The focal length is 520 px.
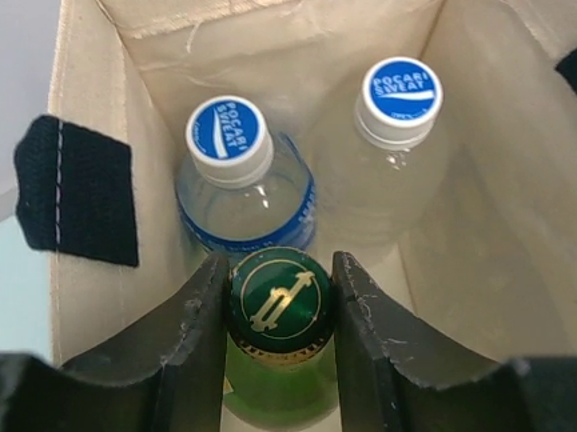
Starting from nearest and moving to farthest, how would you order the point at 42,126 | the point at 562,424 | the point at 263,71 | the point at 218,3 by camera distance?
the point at 562,424 < the point at 42,126 < the point at 218,3 < the point at 263,71

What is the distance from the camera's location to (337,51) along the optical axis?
204 mm

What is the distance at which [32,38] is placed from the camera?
0.999 feet

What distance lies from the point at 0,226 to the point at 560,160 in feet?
1.262

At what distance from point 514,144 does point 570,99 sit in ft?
0.116

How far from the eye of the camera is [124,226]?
0.153 metres

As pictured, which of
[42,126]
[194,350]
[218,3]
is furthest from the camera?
[218,3]

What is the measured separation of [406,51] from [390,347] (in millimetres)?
163

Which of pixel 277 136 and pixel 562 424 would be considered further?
pixel 277 136

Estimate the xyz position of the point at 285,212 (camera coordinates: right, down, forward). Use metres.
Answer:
(-0.001, -0.002, 0.223)

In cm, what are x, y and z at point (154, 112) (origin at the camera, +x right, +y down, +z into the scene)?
(-5.1, -4.0, 19.9)

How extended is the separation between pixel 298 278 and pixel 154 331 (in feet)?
0.136

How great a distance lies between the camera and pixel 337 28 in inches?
7.61

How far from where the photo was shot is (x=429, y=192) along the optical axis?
0.257 metres

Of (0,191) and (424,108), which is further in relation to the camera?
(0,191)

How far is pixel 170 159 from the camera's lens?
0.697 ft

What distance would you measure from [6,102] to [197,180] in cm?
19.7

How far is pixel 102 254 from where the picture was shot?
0.142 metres

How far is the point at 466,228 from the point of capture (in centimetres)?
26.1

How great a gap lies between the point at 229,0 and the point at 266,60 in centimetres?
3.3

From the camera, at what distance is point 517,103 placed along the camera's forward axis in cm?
18.3

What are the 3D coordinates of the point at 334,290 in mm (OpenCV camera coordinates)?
(10, 17, 117)
